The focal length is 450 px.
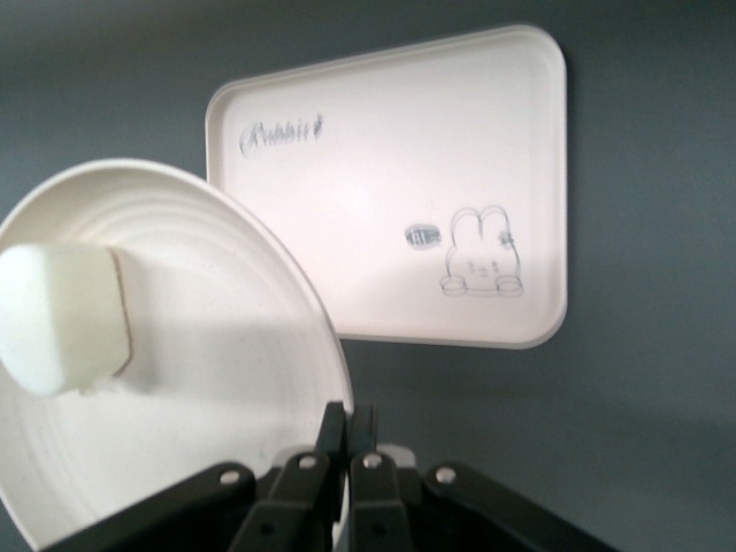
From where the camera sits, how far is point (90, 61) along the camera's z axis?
18.22 inches

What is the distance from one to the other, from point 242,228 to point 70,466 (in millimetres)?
159

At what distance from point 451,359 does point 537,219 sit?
0.12 metres

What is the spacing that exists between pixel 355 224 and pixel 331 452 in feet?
0.82

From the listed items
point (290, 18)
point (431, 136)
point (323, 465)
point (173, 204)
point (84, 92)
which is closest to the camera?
point (323, 465)

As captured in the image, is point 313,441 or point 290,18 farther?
point 290,18

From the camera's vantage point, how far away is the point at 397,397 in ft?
1.17

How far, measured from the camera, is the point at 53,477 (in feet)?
0.72

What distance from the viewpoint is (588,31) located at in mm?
295

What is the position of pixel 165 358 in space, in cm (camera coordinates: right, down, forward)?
(-9.5, 3.7, 20.3)

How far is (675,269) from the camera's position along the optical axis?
283 millimetres

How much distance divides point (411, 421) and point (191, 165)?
1.007 ft

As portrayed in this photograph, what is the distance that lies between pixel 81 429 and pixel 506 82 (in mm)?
336

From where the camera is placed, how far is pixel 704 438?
0.28 meters

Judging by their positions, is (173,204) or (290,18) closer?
(173,204)

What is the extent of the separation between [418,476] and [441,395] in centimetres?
23.1

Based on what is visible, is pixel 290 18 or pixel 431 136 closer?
pixel 431 136

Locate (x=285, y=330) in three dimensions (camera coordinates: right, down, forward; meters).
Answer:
(-0.035, 0.022, 0.183)

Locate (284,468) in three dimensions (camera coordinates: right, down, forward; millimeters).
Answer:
(-23, 51, 117)

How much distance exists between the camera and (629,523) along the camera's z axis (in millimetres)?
300

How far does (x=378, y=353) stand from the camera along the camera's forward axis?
0.36 metres

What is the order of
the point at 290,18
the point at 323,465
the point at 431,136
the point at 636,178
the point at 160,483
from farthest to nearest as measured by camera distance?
the point at 290,18, the point at 431,136, the point at 636,178, the point at 160,483, the point at 323,465

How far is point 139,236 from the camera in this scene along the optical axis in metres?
0.19
